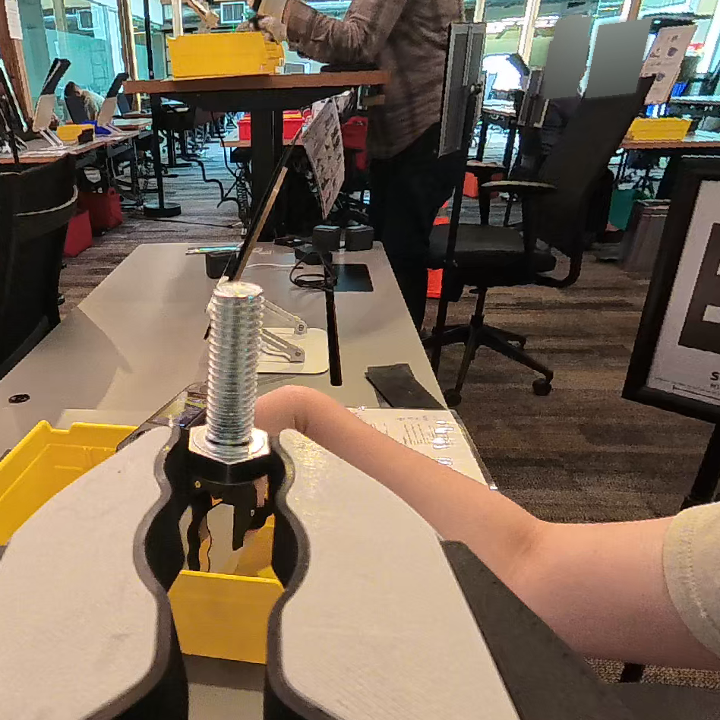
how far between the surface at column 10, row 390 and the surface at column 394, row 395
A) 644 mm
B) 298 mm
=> A) 644 mm
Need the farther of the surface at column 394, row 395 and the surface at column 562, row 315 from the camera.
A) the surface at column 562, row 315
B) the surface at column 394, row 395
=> A) the surface at column 562, row 315
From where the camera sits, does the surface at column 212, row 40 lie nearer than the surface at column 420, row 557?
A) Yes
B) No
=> B) No
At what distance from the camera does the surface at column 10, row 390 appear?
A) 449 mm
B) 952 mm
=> B) 952 mm
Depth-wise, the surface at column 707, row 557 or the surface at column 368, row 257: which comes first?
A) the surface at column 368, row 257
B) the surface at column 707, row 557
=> B) the surface at column 707, row 557
